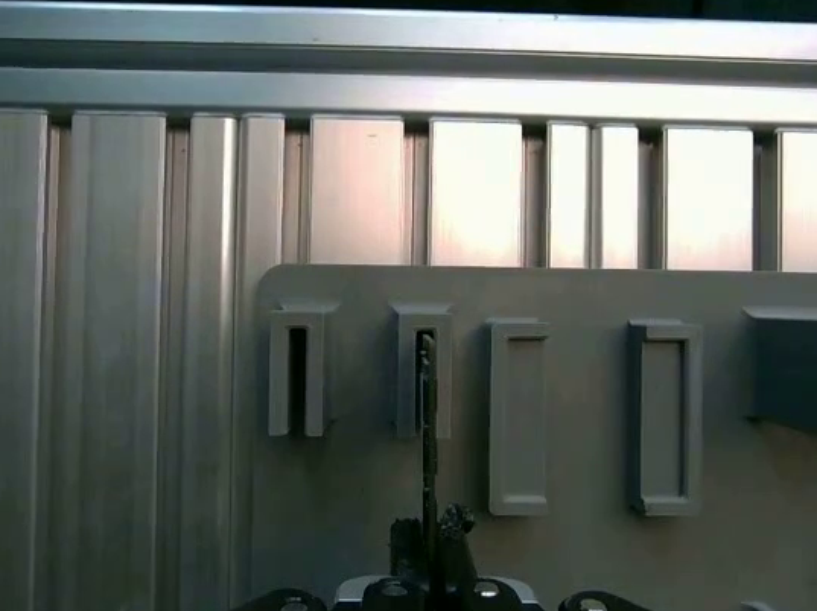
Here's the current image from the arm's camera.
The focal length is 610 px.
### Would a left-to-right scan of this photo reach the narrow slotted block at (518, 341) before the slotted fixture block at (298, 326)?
No.

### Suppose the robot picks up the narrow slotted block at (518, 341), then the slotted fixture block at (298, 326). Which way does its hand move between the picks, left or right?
Left.

